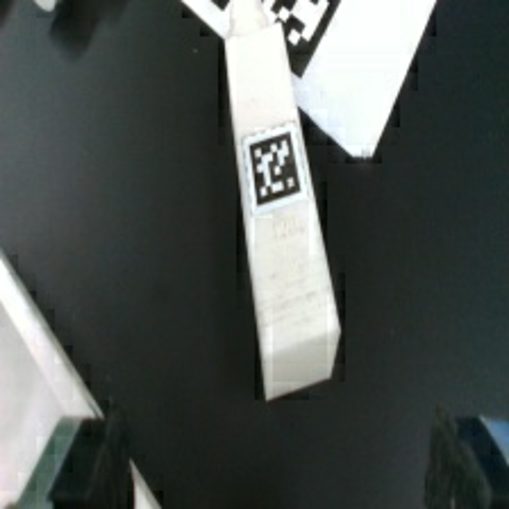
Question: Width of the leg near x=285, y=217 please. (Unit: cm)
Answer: Around 3.0 cm across.

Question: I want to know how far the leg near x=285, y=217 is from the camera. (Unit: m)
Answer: I'd say 0.154 m.

